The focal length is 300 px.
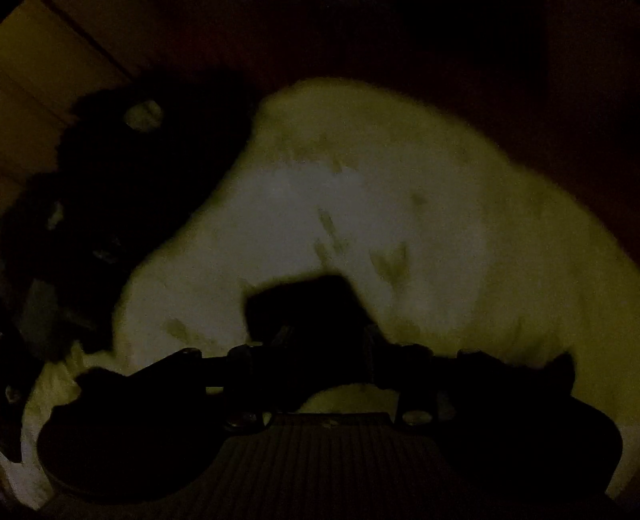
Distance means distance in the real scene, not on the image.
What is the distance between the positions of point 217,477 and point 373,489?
28 millimetres

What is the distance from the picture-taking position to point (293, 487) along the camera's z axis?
0.04 metres

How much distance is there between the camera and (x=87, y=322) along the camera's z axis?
0.873 ft

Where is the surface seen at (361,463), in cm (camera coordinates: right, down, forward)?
(0.7, 3.7, 4.8)

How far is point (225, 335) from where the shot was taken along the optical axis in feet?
0.74

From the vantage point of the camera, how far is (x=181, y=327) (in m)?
0.24

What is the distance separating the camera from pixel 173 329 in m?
0.24

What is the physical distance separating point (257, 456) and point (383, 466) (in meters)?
0.03

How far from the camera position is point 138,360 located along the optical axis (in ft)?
0.83

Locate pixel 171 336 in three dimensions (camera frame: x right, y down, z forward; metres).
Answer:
(-0.143, 0.060, 0.241)

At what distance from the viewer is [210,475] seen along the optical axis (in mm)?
43

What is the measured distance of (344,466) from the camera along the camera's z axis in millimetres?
48

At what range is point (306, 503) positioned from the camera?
0.04 m

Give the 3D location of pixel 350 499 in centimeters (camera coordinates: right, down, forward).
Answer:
(0.4, 3.9, 3.9)
